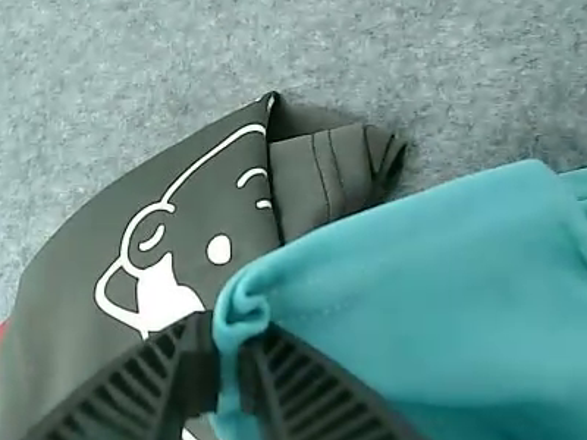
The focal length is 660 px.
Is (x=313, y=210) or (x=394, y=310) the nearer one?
(x=394, y=310)

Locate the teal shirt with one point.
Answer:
[482, 305]

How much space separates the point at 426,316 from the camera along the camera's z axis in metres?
0.155

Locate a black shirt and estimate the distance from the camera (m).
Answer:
(131, 232), 0.244 m

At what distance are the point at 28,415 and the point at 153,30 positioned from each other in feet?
0.636

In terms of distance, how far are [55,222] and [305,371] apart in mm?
246

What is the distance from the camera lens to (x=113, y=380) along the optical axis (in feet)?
0.351

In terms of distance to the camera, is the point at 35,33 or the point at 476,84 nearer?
the point at 476,84

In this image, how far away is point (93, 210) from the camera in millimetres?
259

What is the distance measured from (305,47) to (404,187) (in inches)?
3.26

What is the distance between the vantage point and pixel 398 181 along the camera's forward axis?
0.912 ft

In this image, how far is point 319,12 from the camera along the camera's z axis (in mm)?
309

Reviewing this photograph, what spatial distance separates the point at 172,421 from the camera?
10.6 cm

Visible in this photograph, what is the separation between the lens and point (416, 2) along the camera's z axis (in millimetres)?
296

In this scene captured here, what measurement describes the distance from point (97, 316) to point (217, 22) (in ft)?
0.526

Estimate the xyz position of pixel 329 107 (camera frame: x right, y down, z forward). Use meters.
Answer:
(0.016, -0.050, 0.296)

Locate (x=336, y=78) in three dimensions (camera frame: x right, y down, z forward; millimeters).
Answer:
(19, -64, 298)

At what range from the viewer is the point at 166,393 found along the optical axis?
106 mm
